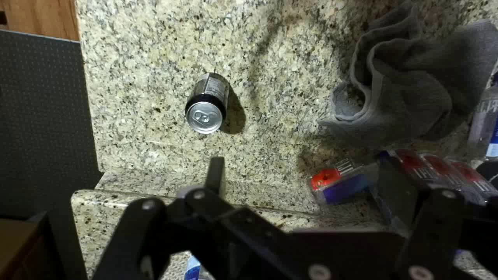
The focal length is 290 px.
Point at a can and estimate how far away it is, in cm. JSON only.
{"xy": [208, 98], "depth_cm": 42.6}
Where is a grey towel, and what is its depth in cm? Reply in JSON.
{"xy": [419, 77], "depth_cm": 47.0}
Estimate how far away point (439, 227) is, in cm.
8.9
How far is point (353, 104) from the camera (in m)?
0.482
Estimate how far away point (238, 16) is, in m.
0.470
